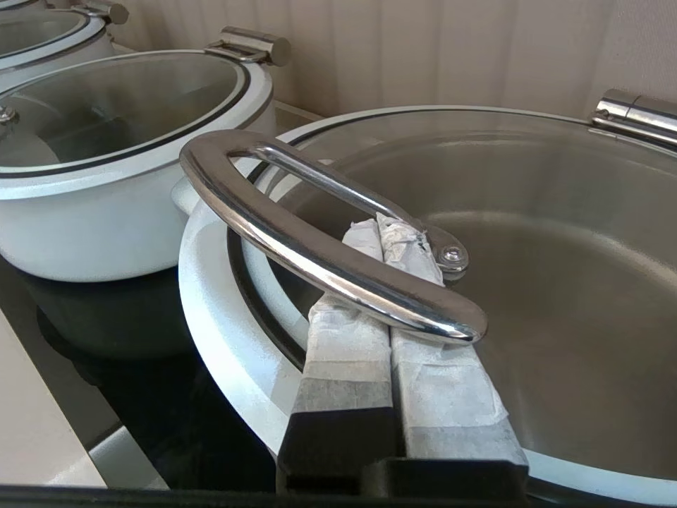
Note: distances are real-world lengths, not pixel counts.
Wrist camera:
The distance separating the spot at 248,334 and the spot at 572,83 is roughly 32.4 cm.
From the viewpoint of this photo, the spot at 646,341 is 24.5 cm away.
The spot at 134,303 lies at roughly 39.3 cm from the camera.
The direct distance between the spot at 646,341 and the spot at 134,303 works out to 38.1 cm.
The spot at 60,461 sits 28.4 cm from the camera.
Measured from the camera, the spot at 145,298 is 39.7 cm away.
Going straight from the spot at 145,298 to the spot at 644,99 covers 41.8 cm.
